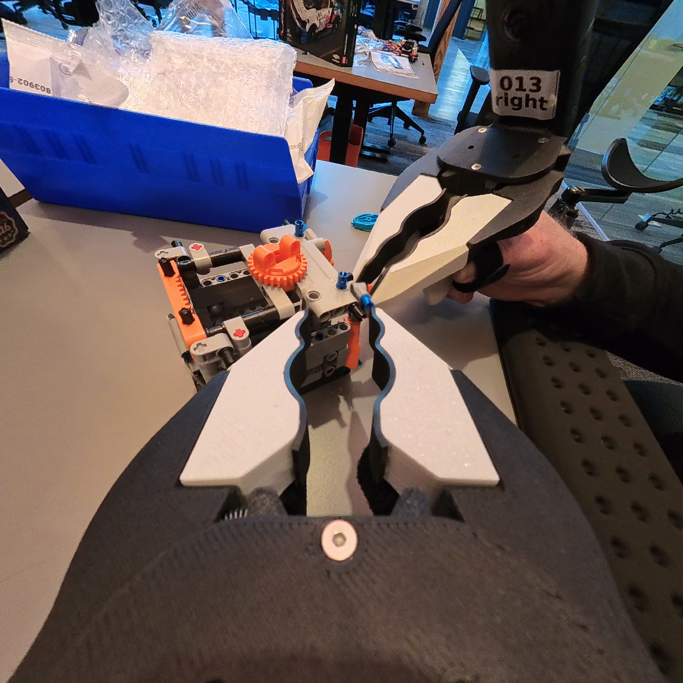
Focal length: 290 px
Input: the camera and pixel <322, 359> more than 4 inches apart? (yes/no)
Output: yes
Input: Depth estimate for pixel <605, 140>, please. Measure in inches.
Output: 121.3 inches
Input: distance from camera to pixel <318, 54>? Measure in inches.
Output: 49.1 inches
